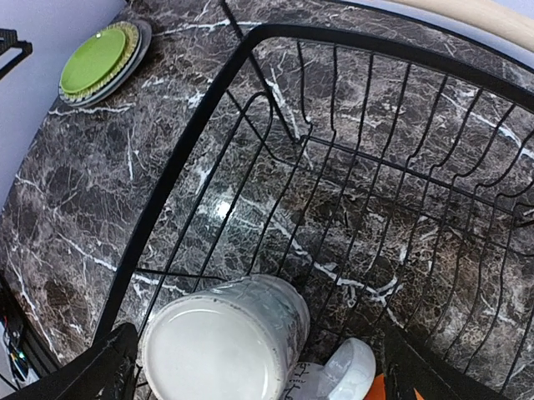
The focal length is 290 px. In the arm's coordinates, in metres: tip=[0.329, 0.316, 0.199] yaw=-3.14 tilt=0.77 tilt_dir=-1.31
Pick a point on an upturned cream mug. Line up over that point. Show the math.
Upturned cream mug: pixel (225, 342)
Going straight down, the gripper lands at: (279, 330)
Gap right in the picture ≈ -0.023 m
Gap up in the picture ≈ -0.005 m
Picture right, in the arm's axes = (cos(yaw), sin(yaw)) = (cos(-3.14), sin(-3.14)) = (-1.000, -0.002)
Picture up, in the arm's axes = (-sin(yaw), cos(yaw)) = (0.002, -1.000)
Move = gap right × picture right + gap up × picture up = -0.023 × (-1.000, -0.002) + (-0.005) × (0.002, -1.000) = (0.023, 0.005) m
Goal = tip + move = (0.329, 0.316) + (0.023, 0.005) = (0.352, 0.321) m
Distance to move = √(0.023² + 0.005²) = 0.024 m
Already lined up (within 0.02 m)? 0.024 ≥ 0.02, so no
